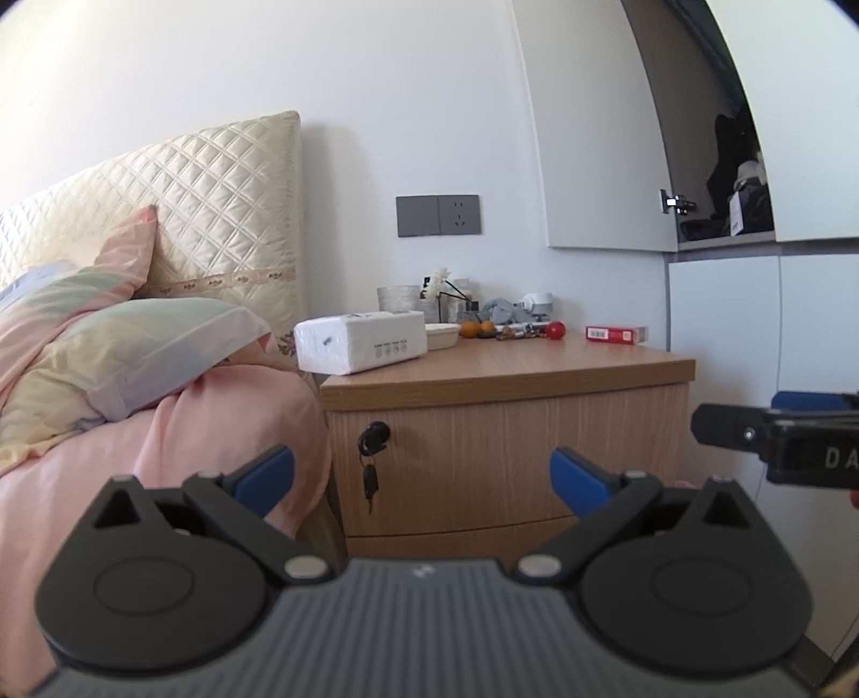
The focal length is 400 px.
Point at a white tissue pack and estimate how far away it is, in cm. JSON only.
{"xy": [360, 341], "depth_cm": 40.0}
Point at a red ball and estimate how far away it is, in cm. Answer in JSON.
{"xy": [557, 329], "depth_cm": 59.7}
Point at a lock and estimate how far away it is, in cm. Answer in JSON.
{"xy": [371, 441], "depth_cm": 34.8}
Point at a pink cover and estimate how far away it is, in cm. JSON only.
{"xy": [215, 430], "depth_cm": 33.5}
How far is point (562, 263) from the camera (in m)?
0.807
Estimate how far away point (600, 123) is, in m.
0.736
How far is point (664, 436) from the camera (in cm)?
38.7
